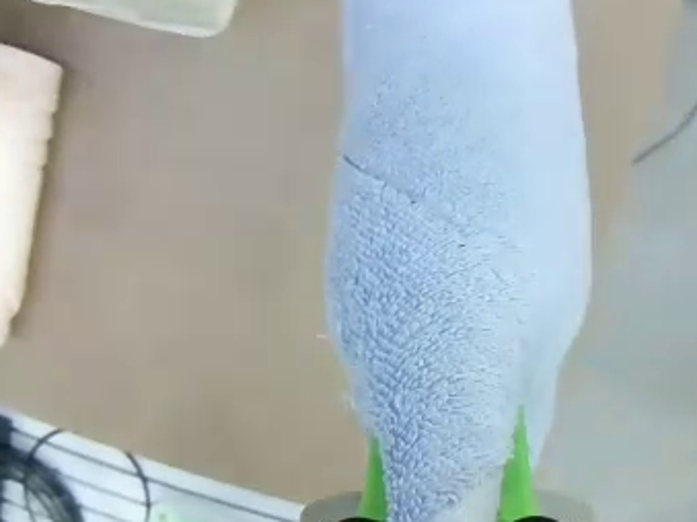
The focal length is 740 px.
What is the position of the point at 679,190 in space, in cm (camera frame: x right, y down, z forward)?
(69.9, -15.1, 147.3)

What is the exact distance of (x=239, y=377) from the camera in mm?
571

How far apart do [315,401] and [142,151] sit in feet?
0.761

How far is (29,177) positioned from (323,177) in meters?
0.217

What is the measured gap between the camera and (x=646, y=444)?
1561 mm

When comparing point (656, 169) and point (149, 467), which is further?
point (656, 169)

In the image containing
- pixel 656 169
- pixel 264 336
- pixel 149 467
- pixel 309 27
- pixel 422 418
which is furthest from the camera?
pixel 656 169

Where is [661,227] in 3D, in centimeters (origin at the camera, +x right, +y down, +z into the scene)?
(65.9, -7.2, 148.5)

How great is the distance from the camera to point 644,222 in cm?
148.4

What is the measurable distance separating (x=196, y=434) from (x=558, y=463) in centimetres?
118.7

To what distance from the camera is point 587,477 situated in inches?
61.89

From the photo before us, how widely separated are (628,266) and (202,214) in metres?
1.176

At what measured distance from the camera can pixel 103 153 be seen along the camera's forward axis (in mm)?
543

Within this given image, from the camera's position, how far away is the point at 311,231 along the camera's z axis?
0.552 m

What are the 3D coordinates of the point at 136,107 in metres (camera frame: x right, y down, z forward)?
(-0.160, -0.113, 0.537)

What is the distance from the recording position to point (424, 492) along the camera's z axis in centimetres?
11.7

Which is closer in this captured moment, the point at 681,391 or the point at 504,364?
the point at 504,364

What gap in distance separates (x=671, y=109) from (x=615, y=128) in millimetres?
1044

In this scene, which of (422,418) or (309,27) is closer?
(422,418)

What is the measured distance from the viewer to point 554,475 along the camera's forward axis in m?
1.570

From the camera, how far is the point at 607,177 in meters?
0.547

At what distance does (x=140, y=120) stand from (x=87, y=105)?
1.77 inches

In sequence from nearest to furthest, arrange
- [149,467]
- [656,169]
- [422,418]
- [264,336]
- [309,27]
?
[422,418] < [309,27] < [264,336] < [149,467] < [656,169]
